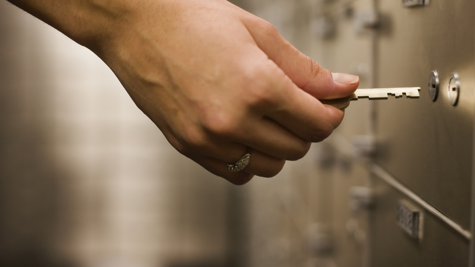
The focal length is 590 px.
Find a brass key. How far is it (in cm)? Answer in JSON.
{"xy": [374, 95], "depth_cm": 26.5}
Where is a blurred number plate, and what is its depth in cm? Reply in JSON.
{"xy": [408, 218], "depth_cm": 31.6}
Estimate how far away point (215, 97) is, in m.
0.237
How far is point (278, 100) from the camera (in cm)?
23.6
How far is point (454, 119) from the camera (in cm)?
26.5
